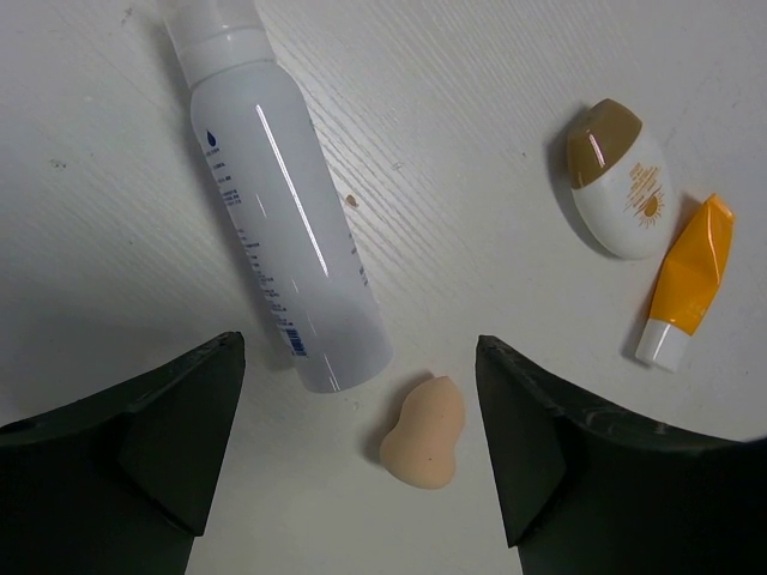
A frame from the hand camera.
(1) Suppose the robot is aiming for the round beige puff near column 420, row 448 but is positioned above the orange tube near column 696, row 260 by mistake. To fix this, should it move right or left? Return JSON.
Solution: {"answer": "left"}
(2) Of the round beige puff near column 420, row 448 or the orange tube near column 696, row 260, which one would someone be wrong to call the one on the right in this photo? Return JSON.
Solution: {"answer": "the round beige puff"}
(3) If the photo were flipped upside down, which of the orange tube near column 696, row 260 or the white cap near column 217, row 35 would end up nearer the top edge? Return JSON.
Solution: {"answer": "the orange tube"}
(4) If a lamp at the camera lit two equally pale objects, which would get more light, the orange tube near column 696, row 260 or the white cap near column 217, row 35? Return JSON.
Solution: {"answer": "the white cap"}
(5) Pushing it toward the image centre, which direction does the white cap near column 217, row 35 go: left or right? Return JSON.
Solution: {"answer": "right"}
